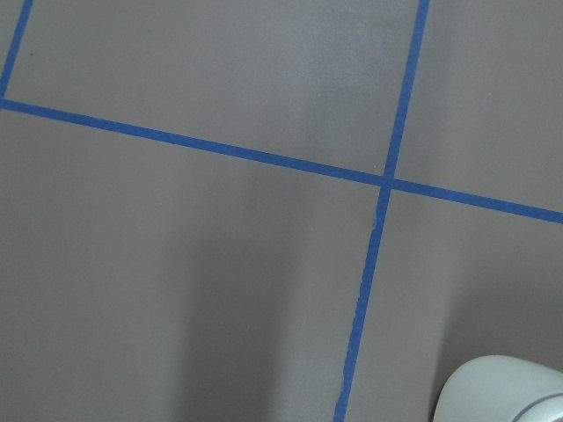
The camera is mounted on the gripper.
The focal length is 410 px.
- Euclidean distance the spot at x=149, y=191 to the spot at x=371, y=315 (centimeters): 24
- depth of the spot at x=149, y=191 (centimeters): 40
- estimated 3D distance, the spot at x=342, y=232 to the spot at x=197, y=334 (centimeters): 17
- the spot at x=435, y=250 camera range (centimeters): 38
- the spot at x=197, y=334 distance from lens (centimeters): 38
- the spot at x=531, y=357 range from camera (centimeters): 36
